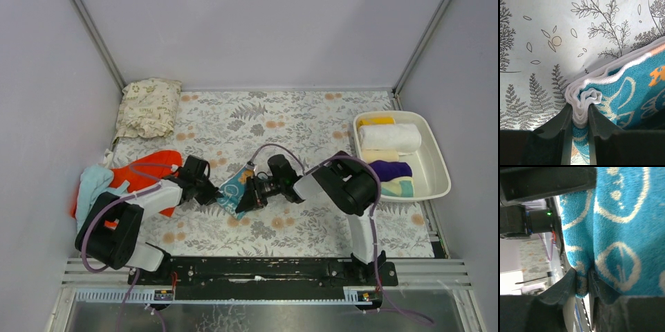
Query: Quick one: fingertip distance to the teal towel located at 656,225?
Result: Distance is 3.5 inches.
